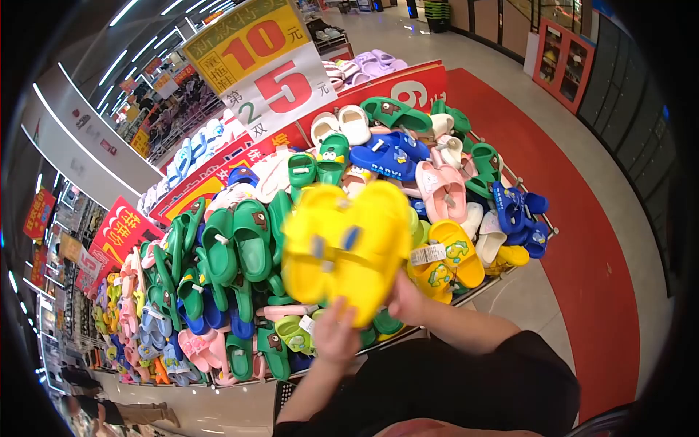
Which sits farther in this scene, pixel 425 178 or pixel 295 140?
pixel 295 140

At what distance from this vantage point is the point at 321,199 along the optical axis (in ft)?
1.318

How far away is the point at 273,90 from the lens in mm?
538

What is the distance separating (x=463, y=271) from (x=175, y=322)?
0.961 m

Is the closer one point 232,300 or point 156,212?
point 232,300

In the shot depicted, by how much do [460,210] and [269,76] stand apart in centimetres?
67.8

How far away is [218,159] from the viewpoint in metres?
0.723

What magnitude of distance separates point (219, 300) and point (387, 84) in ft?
3.111

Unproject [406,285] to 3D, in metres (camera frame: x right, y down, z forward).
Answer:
(0.090, 0.095, 0.319)

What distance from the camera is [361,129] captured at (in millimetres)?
662

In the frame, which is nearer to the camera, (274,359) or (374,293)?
(374,293)

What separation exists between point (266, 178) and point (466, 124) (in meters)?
0.825

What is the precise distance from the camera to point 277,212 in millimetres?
585

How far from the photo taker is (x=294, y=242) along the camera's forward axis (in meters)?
0.394

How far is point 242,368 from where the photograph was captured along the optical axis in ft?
1.860

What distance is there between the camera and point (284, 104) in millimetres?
585

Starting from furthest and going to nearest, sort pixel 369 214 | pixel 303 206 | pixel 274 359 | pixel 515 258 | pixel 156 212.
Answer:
pixel 156 212 → pixel 274 359 → pixel 515 258 → pixel 303 206 → pixel 369 214

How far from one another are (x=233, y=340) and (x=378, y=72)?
1.158m

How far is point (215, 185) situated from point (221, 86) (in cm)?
43.5

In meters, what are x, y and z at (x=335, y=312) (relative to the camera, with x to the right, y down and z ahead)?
(-0.017, 0.137, 0.322)

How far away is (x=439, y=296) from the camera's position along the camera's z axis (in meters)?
0.569

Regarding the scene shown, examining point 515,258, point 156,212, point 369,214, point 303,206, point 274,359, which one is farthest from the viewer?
point 156,212

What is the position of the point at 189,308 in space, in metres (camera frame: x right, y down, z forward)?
(-0.471, 0.256, 0.507)
